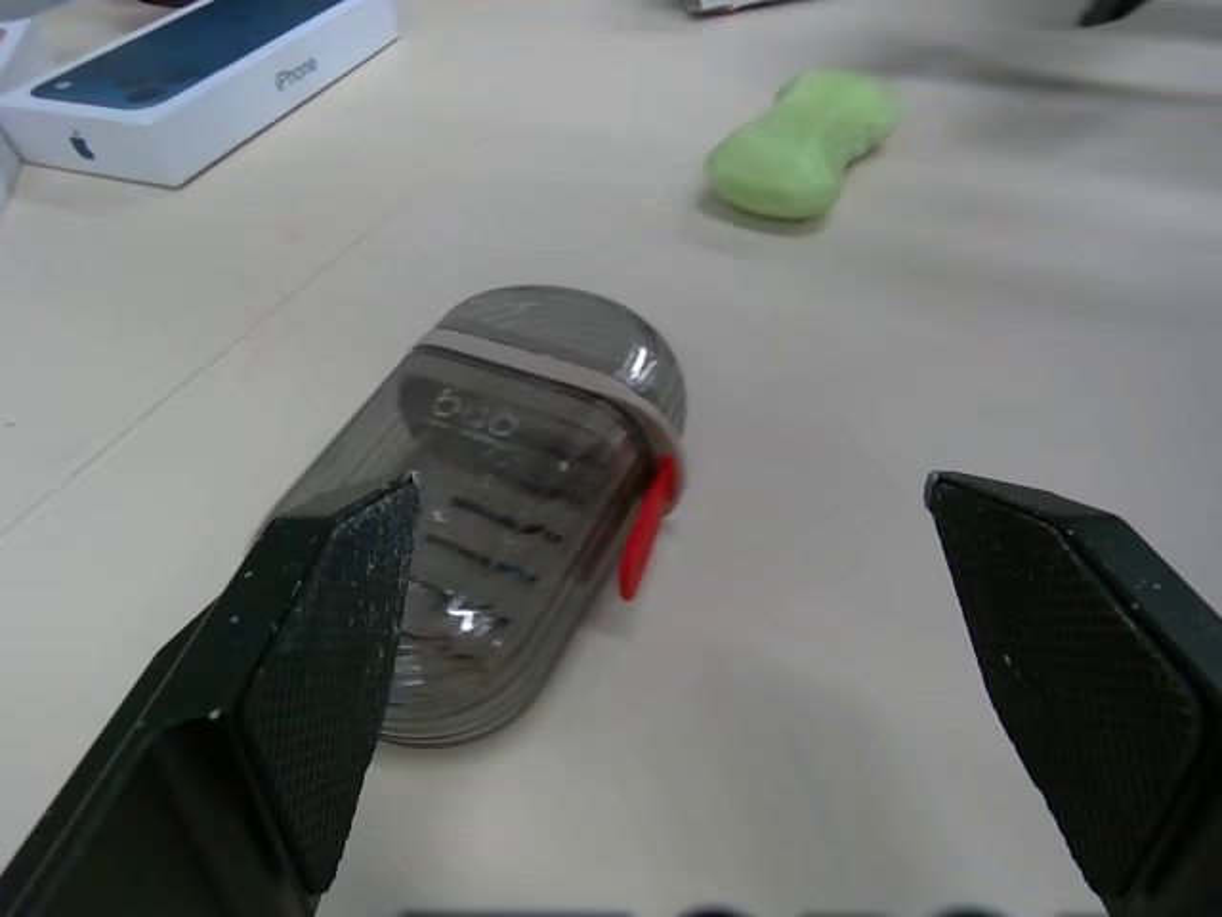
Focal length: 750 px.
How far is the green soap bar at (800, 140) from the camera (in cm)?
27.9
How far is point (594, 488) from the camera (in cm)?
15.7
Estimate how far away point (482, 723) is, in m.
0.148
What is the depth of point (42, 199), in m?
0.341
